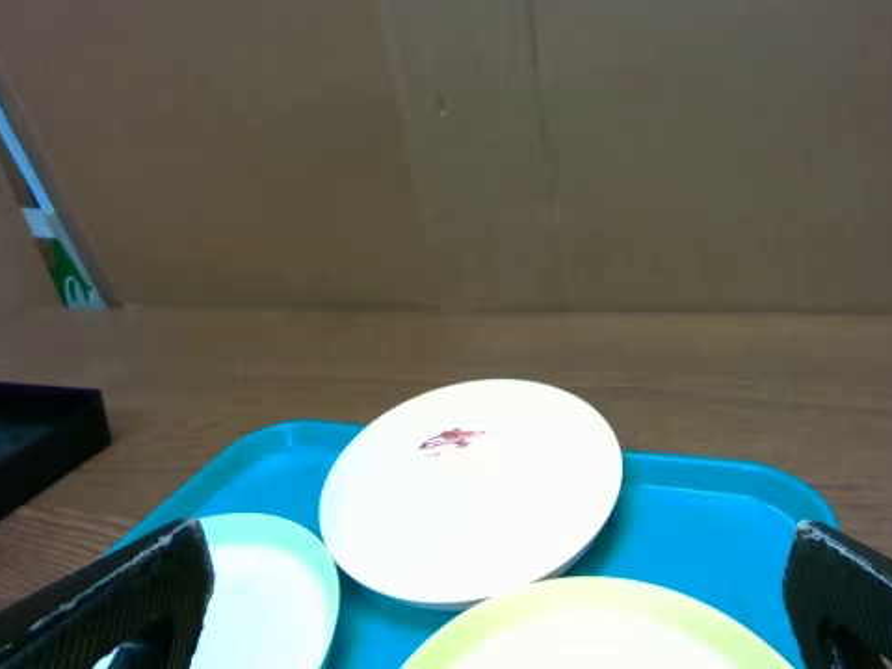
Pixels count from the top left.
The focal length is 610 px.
Operator: What is the projected distance from the fingertips to the tray @ column 695, row 537 along the approach direction (centimeters)? Number only.
Robot: 19
Operator: How far does the TCP still need to travel forward to reach the level of the yellow-green plate @ column 584, row 621 (centimeters)? Number only.
Robot: 13
Operator: How far are the pincers' tips from the white plate @ column 472, row 485 (centimeters)? Number only.
Robot: 31
Operator: Would you need to slide right to line up with the tray @ column 695, row 537? (yes/no)
Robot: Yes.
Operator: In the end effector's frame, what is the left/right and up/down move toward the yellow-green plate @ column 584, row 621 (centimeters)?
Robot: right by 4 / down by 17
